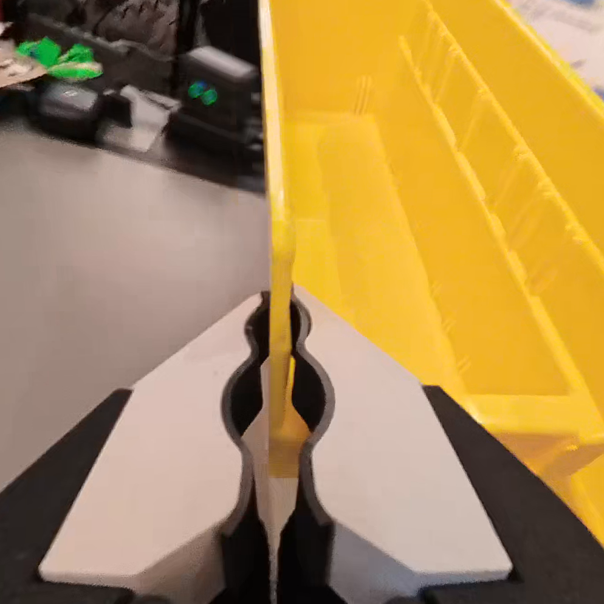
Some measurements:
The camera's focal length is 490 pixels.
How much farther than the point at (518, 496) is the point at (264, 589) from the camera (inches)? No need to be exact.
~7 inches
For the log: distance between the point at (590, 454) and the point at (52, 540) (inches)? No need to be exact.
~6 inches
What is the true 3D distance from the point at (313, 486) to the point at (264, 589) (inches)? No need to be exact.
~8 inches
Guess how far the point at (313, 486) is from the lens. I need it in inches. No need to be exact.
~3 inches
